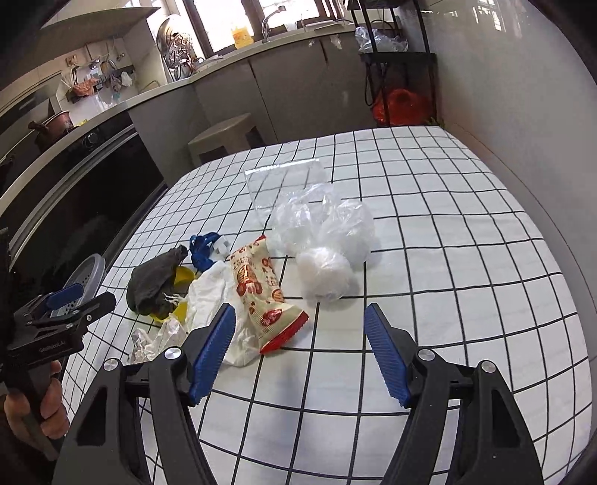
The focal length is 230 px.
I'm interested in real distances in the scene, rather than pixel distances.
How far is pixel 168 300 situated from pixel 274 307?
0.417ft

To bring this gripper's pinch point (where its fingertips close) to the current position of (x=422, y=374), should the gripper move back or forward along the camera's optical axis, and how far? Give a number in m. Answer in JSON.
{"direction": "back", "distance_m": 0.065}

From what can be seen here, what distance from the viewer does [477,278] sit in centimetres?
15.5

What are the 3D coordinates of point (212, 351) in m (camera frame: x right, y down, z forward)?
(-0.035, 0.039, 0.082)

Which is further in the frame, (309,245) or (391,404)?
(309,245)

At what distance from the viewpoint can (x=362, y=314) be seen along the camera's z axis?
0.563ft

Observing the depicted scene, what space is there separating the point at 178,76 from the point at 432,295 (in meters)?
1.801

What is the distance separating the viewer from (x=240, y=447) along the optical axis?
0.387 ft

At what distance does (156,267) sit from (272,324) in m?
0.164

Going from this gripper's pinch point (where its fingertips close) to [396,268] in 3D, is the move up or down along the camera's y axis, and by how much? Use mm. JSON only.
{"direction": "up", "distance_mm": 25}

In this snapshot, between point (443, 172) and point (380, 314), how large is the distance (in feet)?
0.906

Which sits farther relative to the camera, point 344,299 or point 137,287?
point 137,287

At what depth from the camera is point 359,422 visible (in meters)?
0.117

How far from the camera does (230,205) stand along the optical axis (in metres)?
0.349

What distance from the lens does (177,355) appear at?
69 millimetres

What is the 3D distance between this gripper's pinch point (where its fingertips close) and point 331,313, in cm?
5.8

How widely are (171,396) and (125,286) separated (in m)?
0.342

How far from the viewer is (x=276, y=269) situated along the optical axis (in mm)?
228

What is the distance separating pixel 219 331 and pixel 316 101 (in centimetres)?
114.1

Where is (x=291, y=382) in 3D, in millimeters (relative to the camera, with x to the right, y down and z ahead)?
(-6, 93, 149)

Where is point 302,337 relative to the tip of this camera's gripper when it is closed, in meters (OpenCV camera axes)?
(0.001, 0.028, 0.043)

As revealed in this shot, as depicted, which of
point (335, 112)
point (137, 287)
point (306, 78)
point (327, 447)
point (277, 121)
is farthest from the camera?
point (277, 121)

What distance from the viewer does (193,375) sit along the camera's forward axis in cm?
6.6

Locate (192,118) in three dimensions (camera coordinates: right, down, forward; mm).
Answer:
(-555, -701, 936)

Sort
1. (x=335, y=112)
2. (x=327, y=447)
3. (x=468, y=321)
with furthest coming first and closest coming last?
1. (x=335, y=112)
2. (x=468, y=321)
3. (x=327, y=447)

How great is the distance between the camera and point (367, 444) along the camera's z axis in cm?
10.4

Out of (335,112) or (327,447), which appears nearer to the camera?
(327,447)
